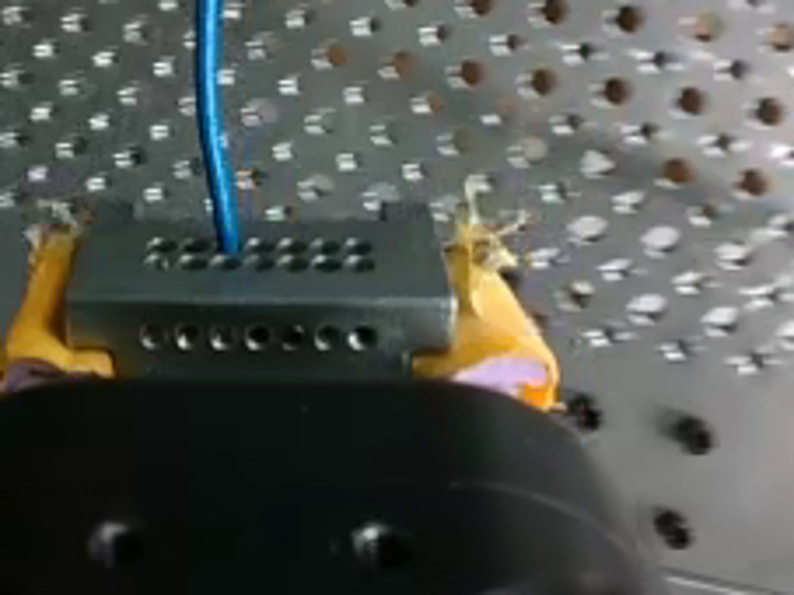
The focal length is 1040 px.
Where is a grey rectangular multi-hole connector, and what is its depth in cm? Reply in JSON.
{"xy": [323, 306], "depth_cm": 11.4}
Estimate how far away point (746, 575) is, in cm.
31.1
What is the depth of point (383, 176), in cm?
31.4
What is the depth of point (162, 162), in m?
0.330
